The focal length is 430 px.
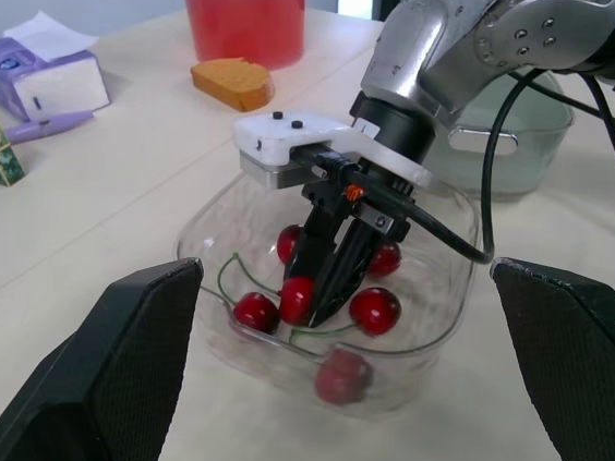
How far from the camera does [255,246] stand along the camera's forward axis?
32.9 cm

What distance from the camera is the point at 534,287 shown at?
0.083m

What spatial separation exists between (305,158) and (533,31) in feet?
0.418

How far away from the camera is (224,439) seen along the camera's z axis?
224mm

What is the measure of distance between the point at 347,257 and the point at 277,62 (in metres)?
0.425

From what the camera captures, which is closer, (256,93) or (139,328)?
(139,328)

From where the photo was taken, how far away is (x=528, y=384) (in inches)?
3.38

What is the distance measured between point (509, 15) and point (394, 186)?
0.097m

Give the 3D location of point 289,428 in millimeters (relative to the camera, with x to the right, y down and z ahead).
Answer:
(-10, 108, 229)

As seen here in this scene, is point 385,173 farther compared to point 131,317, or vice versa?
point 385,173

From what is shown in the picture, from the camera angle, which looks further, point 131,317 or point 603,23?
point 603,23

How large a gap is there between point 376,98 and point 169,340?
196 millimetres

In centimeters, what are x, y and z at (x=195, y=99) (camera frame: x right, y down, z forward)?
(-13.7, -16.0, 52.9)

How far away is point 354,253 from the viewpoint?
249 mm

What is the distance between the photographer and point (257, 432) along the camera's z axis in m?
0.227

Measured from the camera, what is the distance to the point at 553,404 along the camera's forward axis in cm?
7.6

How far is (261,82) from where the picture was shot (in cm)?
51.5
